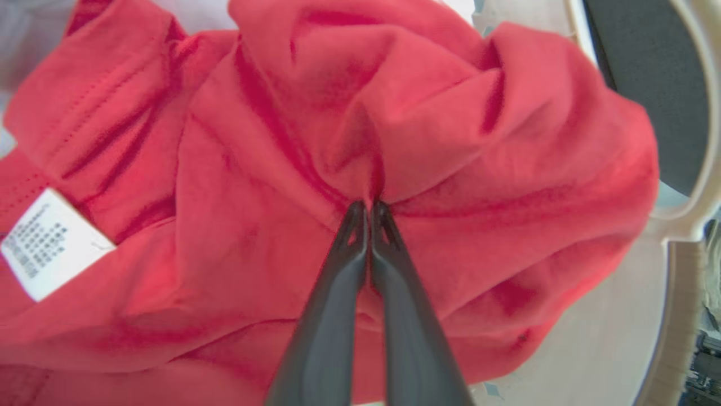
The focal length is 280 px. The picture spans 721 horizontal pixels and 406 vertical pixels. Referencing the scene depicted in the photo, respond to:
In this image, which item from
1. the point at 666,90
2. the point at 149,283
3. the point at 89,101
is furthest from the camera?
the point at 666,90

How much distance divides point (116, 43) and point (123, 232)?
69 millimetres

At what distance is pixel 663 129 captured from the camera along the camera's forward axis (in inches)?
10.04

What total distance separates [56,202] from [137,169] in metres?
0.028

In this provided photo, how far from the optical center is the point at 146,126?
0.105m

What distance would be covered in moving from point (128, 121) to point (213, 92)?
3.2cm

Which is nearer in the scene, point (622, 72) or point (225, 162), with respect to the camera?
point (225, 162)

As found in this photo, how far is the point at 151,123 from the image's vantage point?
4.19 inches

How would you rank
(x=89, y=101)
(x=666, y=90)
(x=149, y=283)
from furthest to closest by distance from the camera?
(x=666, y=90)
(x=149, y=283)
(x=89, y=101)

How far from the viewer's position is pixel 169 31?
0.092 metres

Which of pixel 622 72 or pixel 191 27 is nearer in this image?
pixel 191 27

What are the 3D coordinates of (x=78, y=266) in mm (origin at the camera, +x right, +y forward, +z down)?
(-103, 95, 26)

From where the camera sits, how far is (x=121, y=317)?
101 mm

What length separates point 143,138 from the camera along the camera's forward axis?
106 mm

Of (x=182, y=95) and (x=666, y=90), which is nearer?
(x=182, y=95)

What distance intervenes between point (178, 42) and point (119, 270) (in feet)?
0.292

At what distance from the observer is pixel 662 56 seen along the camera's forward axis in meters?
0.223

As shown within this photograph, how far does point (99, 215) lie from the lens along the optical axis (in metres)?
0.102

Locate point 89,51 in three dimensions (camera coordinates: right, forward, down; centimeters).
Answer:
(-8.3, 7.9, -4.4)

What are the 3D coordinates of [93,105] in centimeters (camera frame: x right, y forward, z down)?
(-8.8, 8.6, -2.9)

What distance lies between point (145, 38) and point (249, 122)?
1.60 inches

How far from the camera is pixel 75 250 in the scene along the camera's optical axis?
0.310 feet

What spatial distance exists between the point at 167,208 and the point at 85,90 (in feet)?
0.163
